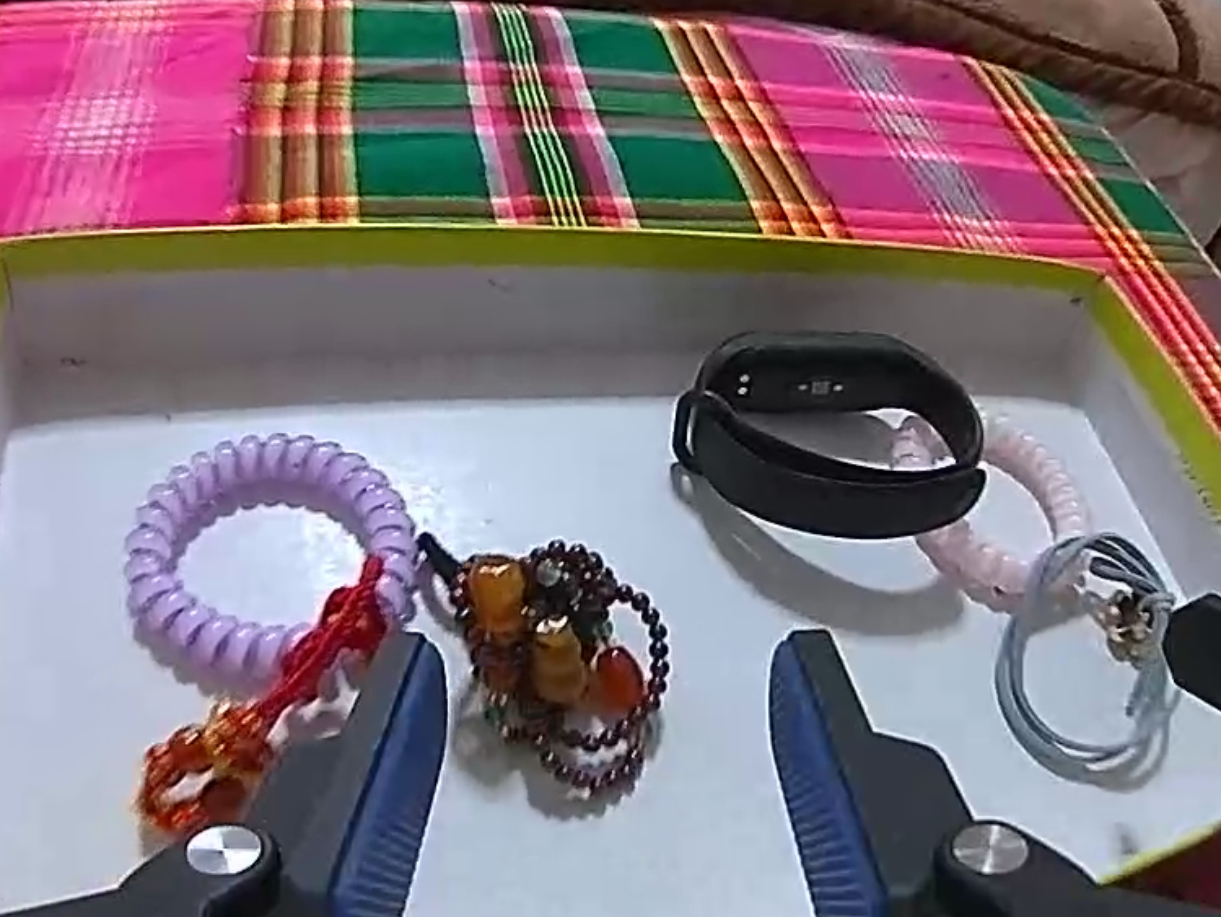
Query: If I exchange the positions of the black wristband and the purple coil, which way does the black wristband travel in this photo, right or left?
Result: Left.
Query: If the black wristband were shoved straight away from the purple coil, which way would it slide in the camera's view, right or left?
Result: Right.
